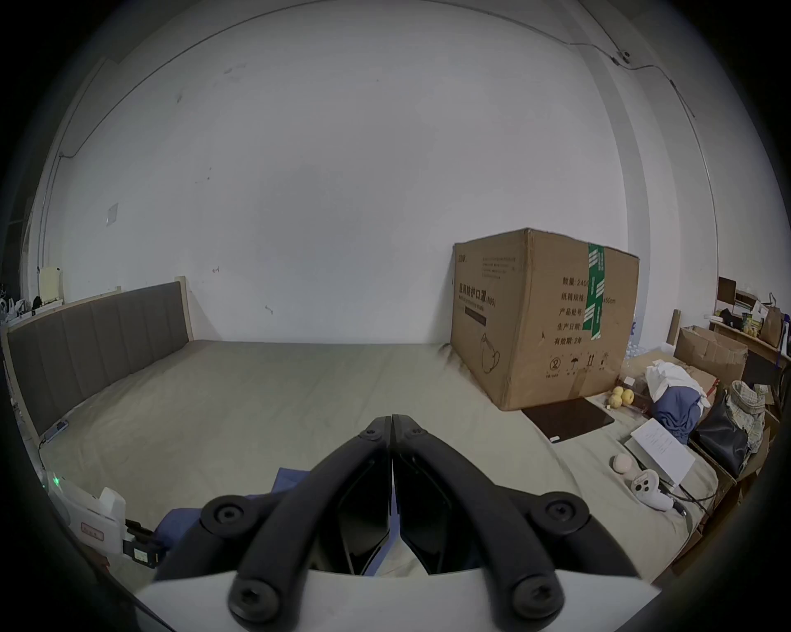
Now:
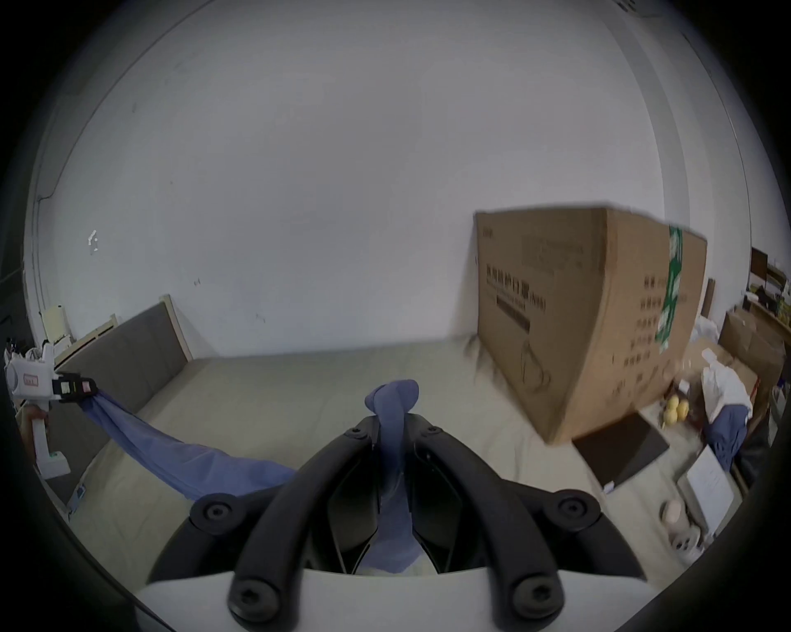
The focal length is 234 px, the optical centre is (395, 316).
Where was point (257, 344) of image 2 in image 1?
[260, 332]
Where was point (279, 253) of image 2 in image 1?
[296, 257]
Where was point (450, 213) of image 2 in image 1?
[436, 245]
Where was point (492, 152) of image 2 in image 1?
[475, 200]
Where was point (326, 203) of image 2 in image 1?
[342, 223]
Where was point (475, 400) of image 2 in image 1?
[444, 381]
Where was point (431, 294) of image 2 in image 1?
[414, 308]
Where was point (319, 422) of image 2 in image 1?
[318, 385]
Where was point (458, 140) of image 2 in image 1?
[449, 188]
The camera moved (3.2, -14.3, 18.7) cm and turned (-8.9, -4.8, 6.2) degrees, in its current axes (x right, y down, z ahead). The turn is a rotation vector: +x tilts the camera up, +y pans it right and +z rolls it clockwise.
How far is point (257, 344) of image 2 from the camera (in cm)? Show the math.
Match in image 1: (260, 332)
Lens distortion: too large to triangulate
Depth: about 93.6 cm
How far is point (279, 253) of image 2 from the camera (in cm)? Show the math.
Match in image 1: (296, 257)
Lens distortion: too large to triangulate
Depth: about 80.5 cm
